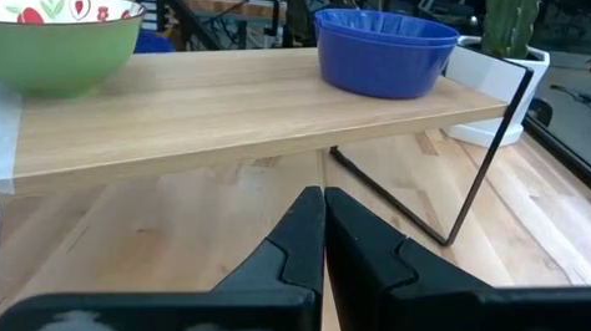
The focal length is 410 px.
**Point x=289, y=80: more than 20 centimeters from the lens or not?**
yes

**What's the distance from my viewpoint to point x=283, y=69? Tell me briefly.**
36.3 centimeters, roughly.

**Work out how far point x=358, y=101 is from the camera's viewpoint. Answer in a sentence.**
It's roughly 30.7 centimeters from the lens.

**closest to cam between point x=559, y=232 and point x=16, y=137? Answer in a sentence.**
Point x=16, y=137 is the nearer one.

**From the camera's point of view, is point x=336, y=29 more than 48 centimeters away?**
no

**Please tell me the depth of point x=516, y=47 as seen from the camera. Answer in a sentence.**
Its depth is about 56.0 centimeters.

